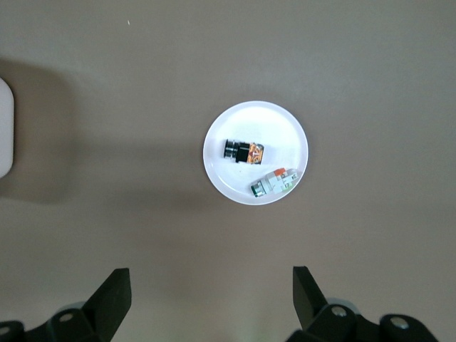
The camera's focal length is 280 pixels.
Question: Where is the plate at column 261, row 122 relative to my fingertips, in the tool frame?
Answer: right 7.1 centimetres, up 10.8 centimetres and forward 33.6 centimetres

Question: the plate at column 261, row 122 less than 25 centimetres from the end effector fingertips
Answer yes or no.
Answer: no

